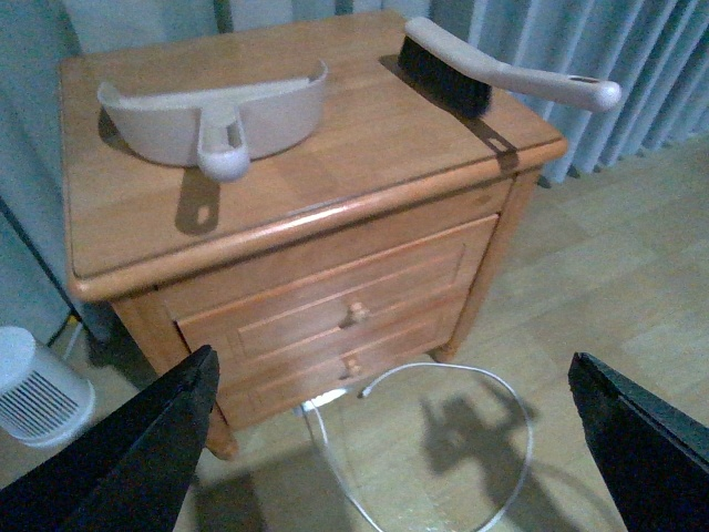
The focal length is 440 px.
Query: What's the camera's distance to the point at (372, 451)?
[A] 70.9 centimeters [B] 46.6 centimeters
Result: [A]
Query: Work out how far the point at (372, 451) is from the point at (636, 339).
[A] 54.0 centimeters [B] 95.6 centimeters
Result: [A]
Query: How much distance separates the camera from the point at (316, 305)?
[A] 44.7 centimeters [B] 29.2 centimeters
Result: [A]
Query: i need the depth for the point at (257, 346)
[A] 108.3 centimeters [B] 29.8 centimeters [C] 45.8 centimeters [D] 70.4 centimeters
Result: [C]
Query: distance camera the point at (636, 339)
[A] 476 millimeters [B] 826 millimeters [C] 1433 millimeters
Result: [B]
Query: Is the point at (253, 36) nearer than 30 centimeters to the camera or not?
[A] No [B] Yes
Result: [A]
